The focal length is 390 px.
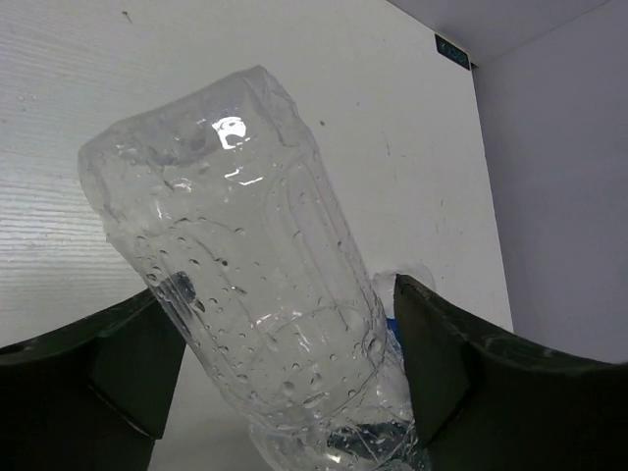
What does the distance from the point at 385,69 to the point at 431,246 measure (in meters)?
0.247

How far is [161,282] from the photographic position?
11.2 centimetres

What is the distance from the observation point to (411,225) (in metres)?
0.499

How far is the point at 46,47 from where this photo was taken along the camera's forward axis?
0.855 feet

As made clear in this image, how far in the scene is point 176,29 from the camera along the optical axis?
32.5 centimetres

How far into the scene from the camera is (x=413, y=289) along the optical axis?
12.0 centimetres

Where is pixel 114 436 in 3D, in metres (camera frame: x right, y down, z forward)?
(-0.042, 0.043, 0.084)

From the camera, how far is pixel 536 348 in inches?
3.01

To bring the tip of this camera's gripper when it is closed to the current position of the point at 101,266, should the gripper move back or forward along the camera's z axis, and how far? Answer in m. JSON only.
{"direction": "forward", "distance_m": 0.113}

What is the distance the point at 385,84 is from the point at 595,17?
0.397 m

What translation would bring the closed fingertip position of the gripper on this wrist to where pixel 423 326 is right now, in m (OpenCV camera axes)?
(0.036, 0.006, -0.049)

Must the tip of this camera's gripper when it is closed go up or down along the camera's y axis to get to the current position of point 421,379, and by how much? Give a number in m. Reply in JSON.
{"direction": "down", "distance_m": 0.021}

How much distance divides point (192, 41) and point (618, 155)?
2.063 feet

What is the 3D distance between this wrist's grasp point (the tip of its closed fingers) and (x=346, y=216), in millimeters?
282

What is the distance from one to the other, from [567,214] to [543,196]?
0.049m

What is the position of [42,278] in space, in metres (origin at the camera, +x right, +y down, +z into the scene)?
(-0.166, 0.025, 0.240)

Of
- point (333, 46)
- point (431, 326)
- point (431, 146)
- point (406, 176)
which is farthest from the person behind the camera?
point (431, 146)

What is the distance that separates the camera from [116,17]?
0.962 ft

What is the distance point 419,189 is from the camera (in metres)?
0.523

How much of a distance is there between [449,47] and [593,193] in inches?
13.11

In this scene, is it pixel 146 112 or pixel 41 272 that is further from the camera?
pixel 146 112

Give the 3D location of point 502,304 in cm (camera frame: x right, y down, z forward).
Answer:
(32.3, 10.8, 62.9)

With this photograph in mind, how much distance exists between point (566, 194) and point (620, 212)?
7.8 centimetres

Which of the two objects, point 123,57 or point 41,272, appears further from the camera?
point 123,57

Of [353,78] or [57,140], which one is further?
[353,78]

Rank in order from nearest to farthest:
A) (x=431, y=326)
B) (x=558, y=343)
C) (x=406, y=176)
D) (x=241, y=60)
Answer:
(x=431, y=326) < (x=241, y=60) < (x=406, y=176) < (x=558, y=343)

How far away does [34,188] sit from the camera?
244mm
